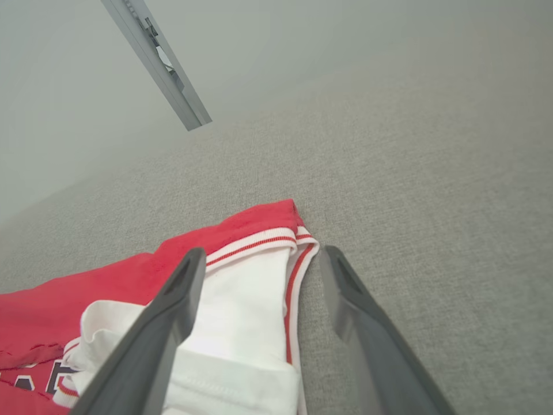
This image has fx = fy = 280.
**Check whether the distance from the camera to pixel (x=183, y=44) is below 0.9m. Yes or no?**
yes

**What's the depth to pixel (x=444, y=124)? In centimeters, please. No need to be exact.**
It's roughly 22cm from the lens.

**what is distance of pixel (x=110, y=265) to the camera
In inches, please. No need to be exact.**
That's 9in.

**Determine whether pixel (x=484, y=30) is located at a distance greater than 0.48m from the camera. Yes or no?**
no

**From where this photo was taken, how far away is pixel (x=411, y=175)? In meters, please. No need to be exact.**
It's about 0.19m away.

